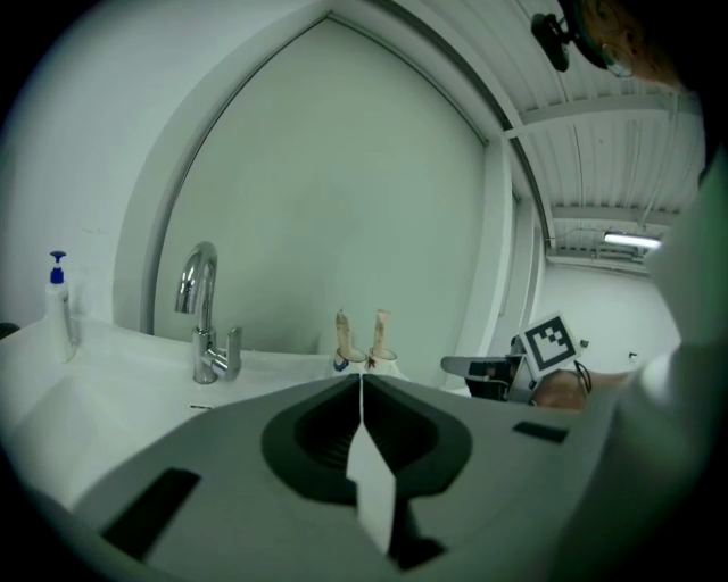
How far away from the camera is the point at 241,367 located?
30.9cm

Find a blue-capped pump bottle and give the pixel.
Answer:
(59, 300)

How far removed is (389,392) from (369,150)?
77.0 cm

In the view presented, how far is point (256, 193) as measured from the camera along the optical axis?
0.405 m

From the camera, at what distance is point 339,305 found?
0.593m

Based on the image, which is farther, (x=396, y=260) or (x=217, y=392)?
(x=396, y=260)

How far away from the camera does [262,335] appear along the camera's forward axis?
467 mm

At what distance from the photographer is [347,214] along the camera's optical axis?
559 mm

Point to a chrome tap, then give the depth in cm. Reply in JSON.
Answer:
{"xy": [204, 313], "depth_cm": 22.7}

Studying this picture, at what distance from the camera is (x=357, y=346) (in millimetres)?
657

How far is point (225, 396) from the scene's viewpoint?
0.239 metres

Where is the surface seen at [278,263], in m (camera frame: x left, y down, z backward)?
(0.250, -0.083, -0.470)

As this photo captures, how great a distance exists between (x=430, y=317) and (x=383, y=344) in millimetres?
496

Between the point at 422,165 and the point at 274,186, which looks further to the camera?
the point at 422,165

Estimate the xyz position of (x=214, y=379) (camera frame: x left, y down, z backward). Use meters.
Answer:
(0.289, 0.171, -0.249)

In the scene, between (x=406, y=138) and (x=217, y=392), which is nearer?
(x=217, y=392)

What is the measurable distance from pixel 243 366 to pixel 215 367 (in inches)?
3.71

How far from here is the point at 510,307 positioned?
62.90 inches

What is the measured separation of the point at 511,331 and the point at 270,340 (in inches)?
88.19
